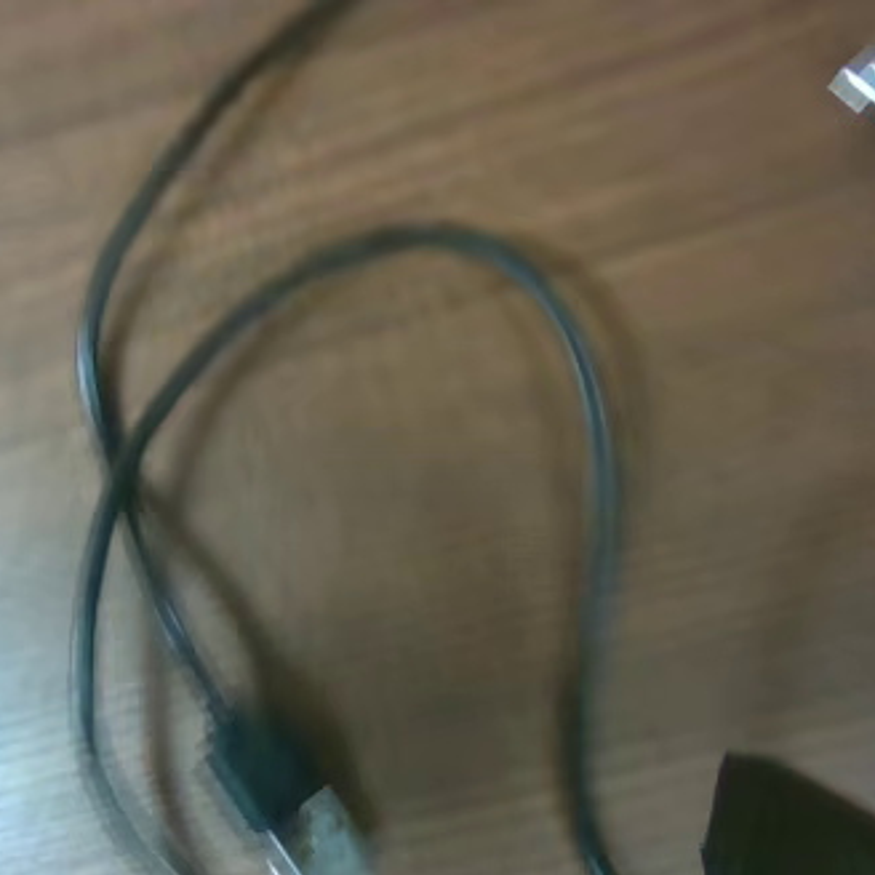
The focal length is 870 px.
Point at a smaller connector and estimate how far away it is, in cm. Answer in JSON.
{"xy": [284, 798], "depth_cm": 12.5}
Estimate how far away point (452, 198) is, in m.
0.135
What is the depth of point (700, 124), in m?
0.131
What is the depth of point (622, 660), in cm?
12.5
